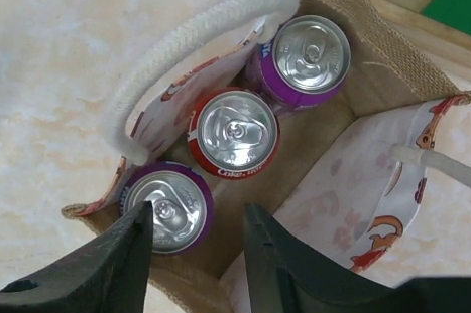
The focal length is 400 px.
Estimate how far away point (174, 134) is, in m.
0.338
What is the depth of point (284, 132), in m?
0.377
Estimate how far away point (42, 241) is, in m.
0.362
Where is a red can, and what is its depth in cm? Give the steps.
Position in the image: (232, 136)
Edges: (188, 133), (278, 133)
Size in pixels = 278 - 188 = 90 px
True size ~ 6.0 cm
Depth = focal length * true size / size in pixels = 400 * 6.0 / 90 = 26.7 cm
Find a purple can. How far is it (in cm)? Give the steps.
Position in the image: (181, 196)
Edges: (139, 170), (200, 240)
Size in pixels = sqrt((200 - 139)**2 + (240 - 170)**2) = 93 px
True size ~ 6.0 cm
Depth = focal length * true size / size in pixels = 400 * 6.0 / 93 = 25.8 cm
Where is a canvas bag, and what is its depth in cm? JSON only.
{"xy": [391, 77], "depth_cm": 26.0}
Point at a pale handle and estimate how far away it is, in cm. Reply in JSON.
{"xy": [274, 0], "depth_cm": 14.2}
